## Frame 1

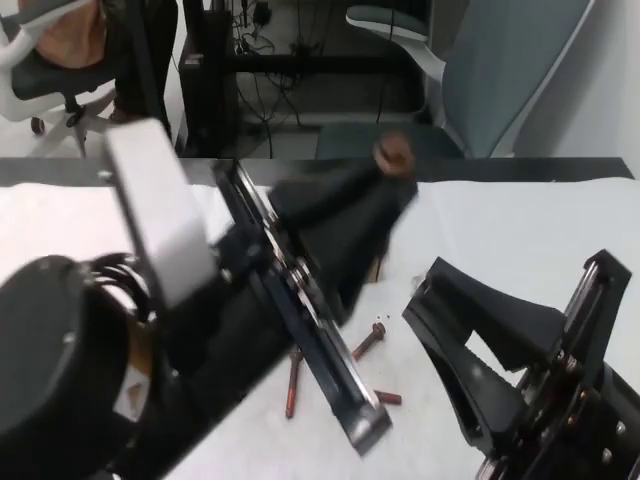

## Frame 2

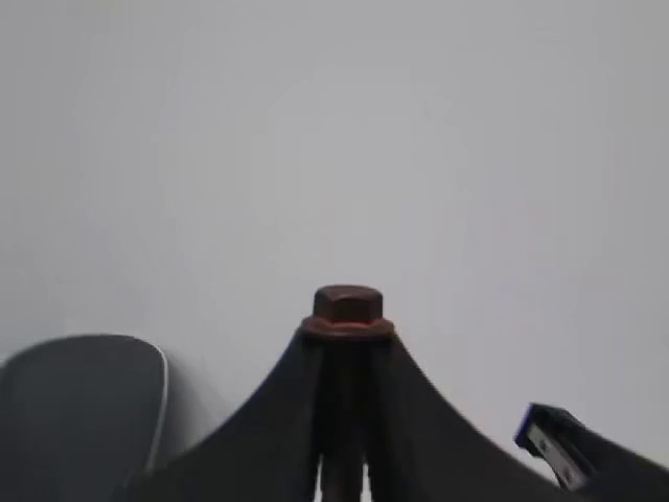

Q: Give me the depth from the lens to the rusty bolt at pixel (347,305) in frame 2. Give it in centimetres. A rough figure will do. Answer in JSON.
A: {"value_cm": 10}
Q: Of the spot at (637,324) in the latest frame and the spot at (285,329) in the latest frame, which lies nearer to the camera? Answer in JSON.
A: {"value": "spot at (637,324) in the latest frame"}
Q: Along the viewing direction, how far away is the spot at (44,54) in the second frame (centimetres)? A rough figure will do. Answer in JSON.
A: {"value_cm": 104}
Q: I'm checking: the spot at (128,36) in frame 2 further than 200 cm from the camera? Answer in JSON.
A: {"value": false}
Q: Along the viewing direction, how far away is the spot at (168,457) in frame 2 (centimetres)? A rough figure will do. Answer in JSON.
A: {"value_cm": 95}
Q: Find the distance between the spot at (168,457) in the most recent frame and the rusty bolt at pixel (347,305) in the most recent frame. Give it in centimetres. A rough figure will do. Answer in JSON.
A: {"value_cm": 99}
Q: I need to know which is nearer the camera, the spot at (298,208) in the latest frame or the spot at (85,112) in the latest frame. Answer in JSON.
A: {"value": "spot at (298,208) in the latest frame"}
